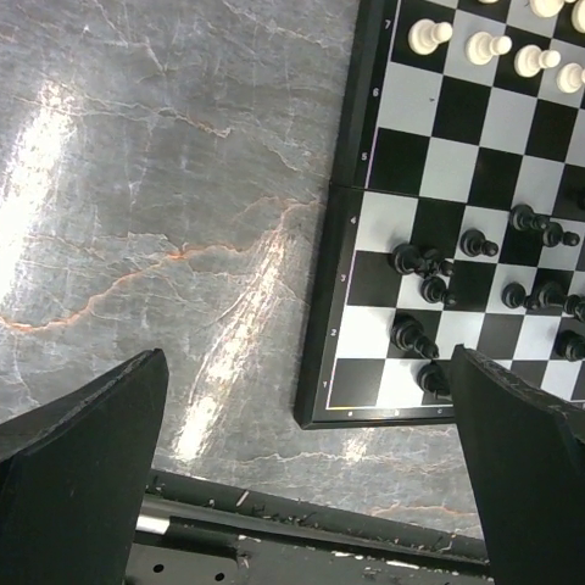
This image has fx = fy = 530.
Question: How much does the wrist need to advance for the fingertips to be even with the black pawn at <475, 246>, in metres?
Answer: about 0.133 m

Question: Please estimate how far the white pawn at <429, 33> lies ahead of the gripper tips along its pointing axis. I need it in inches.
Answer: about 7.3 in

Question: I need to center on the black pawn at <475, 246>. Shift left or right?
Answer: right

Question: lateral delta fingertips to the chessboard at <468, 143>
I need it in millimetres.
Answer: 88 mm to the right

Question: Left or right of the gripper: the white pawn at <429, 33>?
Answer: right

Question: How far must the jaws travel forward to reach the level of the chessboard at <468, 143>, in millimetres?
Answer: about 168 mm

